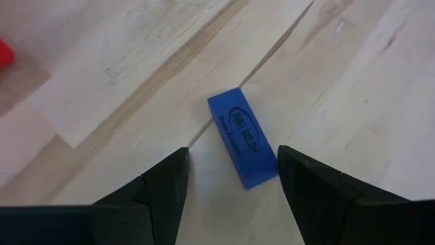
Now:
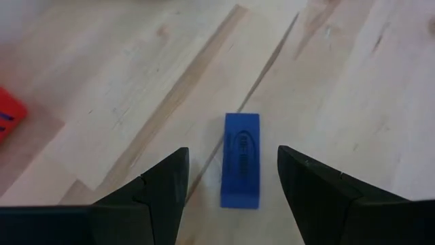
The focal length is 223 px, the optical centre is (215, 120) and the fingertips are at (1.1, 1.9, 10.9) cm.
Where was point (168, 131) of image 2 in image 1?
[161, 100]
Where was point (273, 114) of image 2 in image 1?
[270, 100]
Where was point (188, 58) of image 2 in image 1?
[193, 28]
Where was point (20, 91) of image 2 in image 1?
[9, 36]
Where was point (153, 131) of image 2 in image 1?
[144, 97]
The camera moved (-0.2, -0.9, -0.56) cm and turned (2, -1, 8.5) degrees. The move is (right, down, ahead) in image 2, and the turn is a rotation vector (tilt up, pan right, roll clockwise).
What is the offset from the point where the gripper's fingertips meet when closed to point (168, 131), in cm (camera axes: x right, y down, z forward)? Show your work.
Same point in image 1: (161, 100)
Lens distortion: small
With the camera's turn undone = (161, 100) rotated by (-2, 1, -8.5) degrees = (163, 116)
Parallax in y = 116 - 131 = -15 px
Pixels from centre = 116 - 120 = -4 px
Depth = (focal length * move down - pixels from centre * move ahead) / parallax = (223 * (-0.9) - (-4) * (-0.56)) / (-15) = (-200.7 - 2.24) / (-15) = -202.94 / (-15) = 13.5 cm
Right of the camera = (x - centre x) * depth / focal length = (168 - 215) * 13.5 / 223 = -2.8 cm
Down from the camera = (y - centre y) * depth / focal length = (131 - 120) * 13.5 / 223 = 0.7 cm
Offset = (right, down, depth) - fingertips = (-2.8, 0.7, 13.5) - (1.1, 1.9, 10.9) = (-3.9, -1.2, 2.6) cm
Between the fingers? no
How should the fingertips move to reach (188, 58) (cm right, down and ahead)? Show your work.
Same point in image 1: (193, 28)
Lens distortion: small
With the camera's turn undone = (193, 28) rotated by (-2, 1, -8.5) degrees = (185, 41)
Parallax in y = 41 - 58 = -17 px
Pixels from centre = 41 - 120 = -79 px
Depth = (focal length * move down - pixels from centre * move ahead) / parallax = (223 * (-0.9) - (-79) * (-0.56)) / (-17) = (-200.7 - 44.24) / (-17) = -244.94 / (-17) = 14.4 cm
Right of the camera = (x - centre x) * depth / focal length = (188 - 215) * 14.4 / 223 = -1.7 cm
Down from the camera = (y - centre y) * depth / focal length = (58 - 120) * 14.4 / 223 = -4.0 cm
Offset = (right, down, depth) - fingertips = (-1.7, -4.0, 14.4) - (1.1, 1.9, 10.9) = (-2.8, -5.9, 3.5) cm
Between the fingers? no
